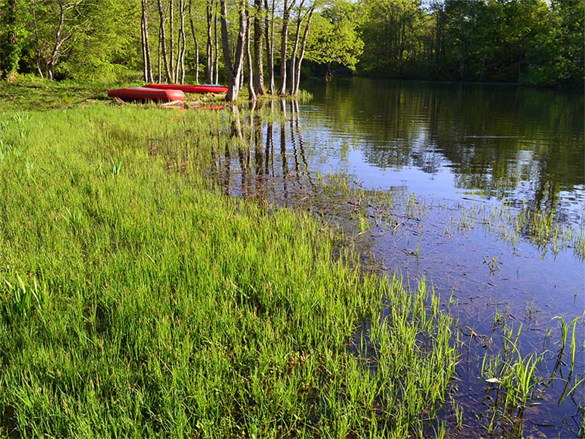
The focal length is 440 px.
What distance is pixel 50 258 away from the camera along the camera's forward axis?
15.3 feet

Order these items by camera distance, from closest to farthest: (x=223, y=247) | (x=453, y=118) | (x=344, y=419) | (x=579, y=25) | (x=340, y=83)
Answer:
1. (x=344, y=419)
2. (x=223, y=247)
3. (x=453, y=118)
4. (x=579, y=25)
5. (x=340, y=83)

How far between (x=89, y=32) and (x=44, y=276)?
34784mm

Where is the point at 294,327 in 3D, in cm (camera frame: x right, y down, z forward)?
(2, 97, 401)

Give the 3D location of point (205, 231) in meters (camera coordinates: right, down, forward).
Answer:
(-1.19, 0.17, 6.02)

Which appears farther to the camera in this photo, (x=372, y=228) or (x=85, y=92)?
(x=85, y=92)

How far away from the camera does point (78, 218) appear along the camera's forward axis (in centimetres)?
574

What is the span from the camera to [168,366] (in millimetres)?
3209

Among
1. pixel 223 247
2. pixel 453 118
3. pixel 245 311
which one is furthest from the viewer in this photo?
pixel 453 118

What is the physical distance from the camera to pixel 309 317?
406cm

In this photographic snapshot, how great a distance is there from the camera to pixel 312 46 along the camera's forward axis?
35312 mm

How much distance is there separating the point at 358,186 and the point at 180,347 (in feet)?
22.8

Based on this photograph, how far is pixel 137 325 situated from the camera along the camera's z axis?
366 cm

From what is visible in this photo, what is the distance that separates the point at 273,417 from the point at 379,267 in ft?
9.88

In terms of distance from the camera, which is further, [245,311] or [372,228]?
[372,228]

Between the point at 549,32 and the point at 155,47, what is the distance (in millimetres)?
45255

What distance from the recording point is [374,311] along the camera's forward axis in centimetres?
448

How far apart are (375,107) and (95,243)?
26.3 meters

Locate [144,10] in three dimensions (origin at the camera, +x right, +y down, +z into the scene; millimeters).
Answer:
(-9073, -12792, 27188)

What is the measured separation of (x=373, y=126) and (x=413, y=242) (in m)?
14.6

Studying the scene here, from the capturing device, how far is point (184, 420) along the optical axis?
2.73m

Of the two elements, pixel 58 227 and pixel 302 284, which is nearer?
pixel 302 284

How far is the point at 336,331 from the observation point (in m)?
4.02
